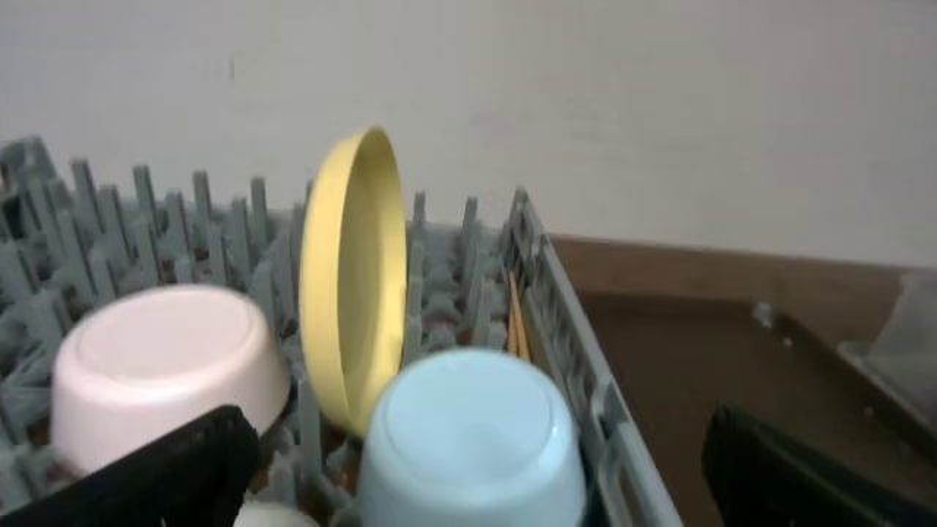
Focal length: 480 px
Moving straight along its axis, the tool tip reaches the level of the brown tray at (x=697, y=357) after 30.8 centimeters.
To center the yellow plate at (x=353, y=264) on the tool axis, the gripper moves 8.2 centimeters to the left and 7.2 centimeters down.
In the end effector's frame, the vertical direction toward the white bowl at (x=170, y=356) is down.
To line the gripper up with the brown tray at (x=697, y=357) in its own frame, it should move 22.2 centimeters to the right and 21.6 centimeters down.
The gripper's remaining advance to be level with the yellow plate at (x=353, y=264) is 22.4 centimeters.
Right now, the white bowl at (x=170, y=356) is 23.1 centimeters from the gripper tips.
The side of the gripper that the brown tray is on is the right.
